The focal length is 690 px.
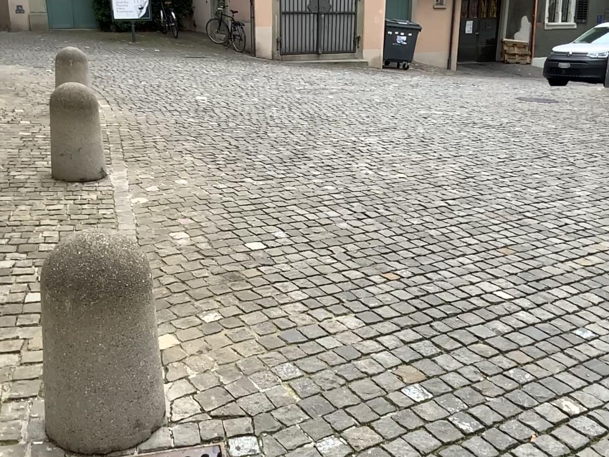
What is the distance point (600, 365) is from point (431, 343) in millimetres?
735

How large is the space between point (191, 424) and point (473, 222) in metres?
3.00

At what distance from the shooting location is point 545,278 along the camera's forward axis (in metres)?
3.92

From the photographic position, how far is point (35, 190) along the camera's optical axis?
482cm

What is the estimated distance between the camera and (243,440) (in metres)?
2.32

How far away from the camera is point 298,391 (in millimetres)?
2608

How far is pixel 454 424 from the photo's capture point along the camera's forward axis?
8.15ft

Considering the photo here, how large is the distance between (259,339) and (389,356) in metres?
0.56

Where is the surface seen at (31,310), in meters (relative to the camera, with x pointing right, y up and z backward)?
(-1.23, -0.37, -3.13)

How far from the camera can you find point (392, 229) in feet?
15.0

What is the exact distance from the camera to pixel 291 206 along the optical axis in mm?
4895

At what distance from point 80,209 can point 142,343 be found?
8.08ft

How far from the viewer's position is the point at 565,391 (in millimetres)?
2759

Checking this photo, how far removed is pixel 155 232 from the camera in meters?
4.15

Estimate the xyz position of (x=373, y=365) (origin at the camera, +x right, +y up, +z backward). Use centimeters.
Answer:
(28, -56, -283)

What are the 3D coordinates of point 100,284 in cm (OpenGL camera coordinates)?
(-62, -17, -211)
